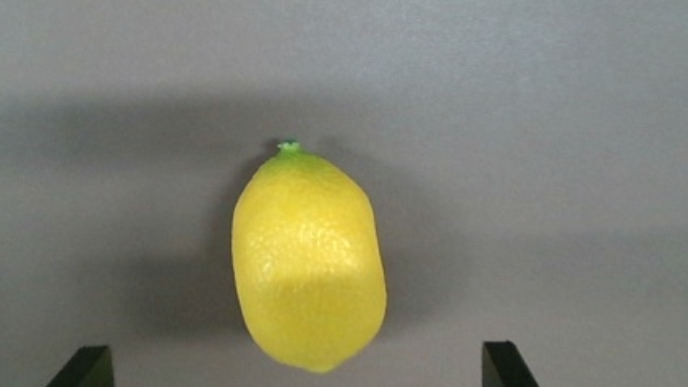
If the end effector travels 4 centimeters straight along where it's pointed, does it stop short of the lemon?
Yes

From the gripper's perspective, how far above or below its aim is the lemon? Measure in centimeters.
Up: 0.3 centimeters

